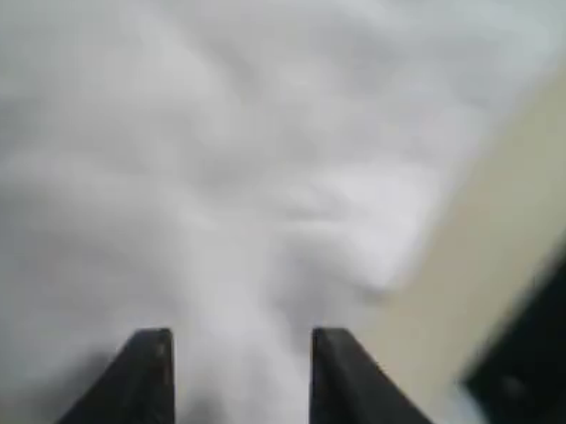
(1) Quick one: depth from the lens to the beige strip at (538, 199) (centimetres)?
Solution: Roughly 20.9cm.
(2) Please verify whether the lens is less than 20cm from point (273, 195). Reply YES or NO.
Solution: YES
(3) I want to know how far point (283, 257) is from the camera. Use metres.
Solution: Somewhere near 0.176m.
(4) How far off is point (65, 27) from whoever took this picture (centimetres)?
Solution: Roughly 12.2cm.
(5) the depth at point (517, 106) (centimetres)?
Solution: Estimated at 18.5cm.
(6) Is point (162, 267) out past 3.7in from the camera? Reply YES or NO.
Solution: YES
